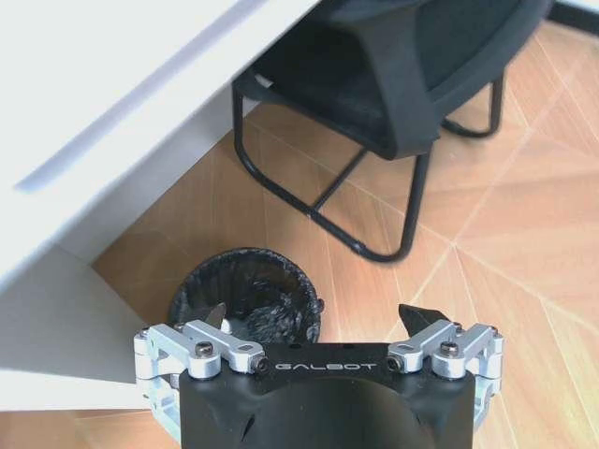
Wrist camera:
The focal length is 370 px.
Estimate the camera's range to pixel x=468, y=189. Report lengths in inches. 37.2 in
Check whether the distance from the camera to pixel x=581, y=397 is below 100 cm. yep
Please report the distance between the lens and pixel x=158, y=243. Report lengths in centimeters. 96.7 cm
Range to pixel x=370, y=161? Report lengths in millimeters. 1028 mm
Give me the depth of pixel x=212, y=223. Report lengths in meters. 0.978 m
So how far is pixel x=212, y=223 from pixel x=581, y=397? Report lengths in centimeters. 88.2 cm
